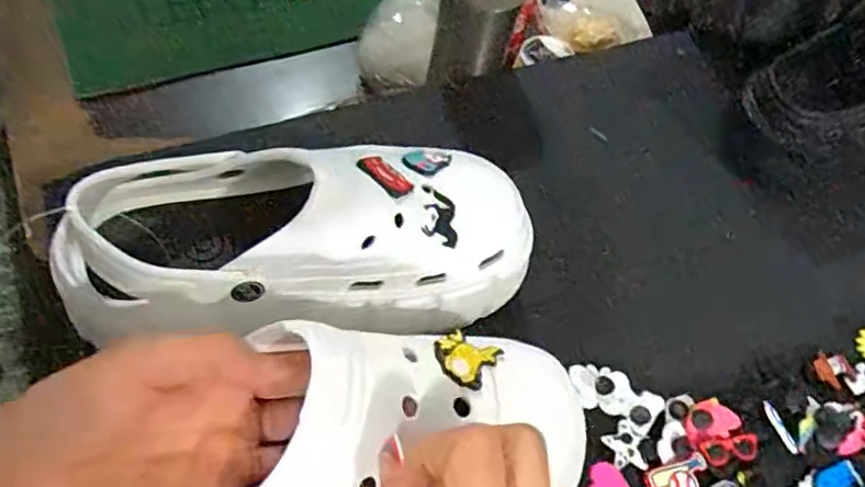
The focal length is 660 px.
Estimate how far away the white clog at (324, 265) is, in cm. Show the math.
Opposite edges: (47, 253), (532, 232)
Real span ≈ 25.6 cm
Apparent span = √((532 - 47)² + (253 - 232)²) = 485 px
Depth = focal length × real span / apparent span = 660 × 25.6 / 485 = 34.8 cm
